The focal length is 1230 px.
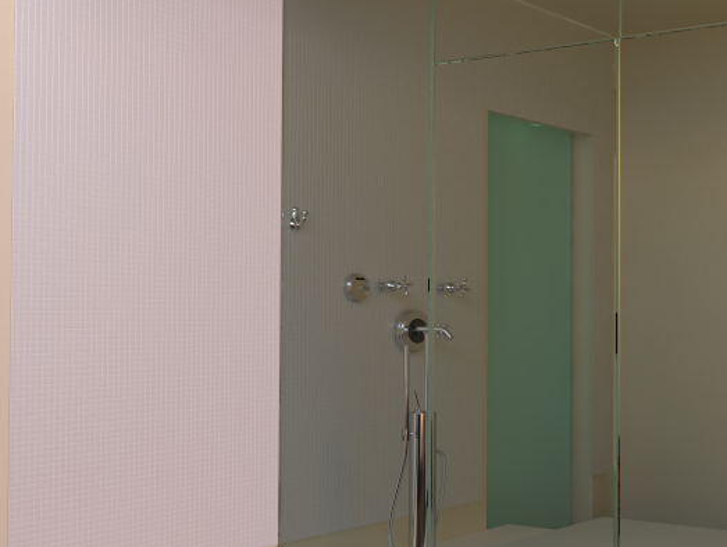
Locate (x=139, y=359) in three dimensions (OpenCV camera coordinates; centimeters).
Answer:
(-69, 27, 394)

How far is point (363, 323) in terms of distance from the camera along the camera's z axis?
4.16 metres

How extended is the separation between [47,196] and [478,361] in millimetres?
1372

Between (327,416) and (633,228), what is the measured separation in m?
1.33

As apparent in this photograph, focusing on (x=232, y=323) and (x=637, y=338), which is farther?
(x=232, y=323)

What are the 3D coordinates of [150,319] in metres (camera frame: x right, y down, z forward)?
(-0.66, 0.15, 3.98)

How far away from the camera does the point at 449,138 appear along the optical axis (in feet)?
13.0

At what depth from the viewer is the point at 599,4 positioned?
3.63m

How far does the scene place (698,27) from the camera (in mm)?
3418

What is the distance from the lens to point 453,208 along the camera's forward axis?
393cm

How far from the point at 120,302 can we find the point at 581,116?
1521mm

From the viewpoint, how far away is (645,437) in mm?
3466

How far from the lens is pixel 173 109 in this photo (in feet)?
13.4

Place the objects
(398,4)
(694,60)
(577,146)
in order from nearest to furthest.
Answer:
(694,60) < (577,146) < (398,4)

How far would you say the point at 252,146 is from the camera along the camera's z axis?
14.2 feet

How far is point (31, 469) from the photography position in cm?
365

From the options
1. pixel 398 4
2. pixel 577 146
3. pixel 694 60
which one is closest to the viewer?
pixel 694 60

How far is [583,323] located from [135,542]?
156 cm

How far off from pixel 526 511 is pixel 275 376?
1.10 m

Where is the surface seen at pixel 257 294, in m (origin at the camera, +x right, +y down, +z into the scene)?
(-0.36, 0.07, 4.33)

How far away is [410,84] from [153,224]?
944mm

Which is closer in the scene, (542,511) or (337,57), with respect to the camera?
(542,511)

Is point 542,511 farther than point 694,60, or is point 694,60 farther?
point 542,511
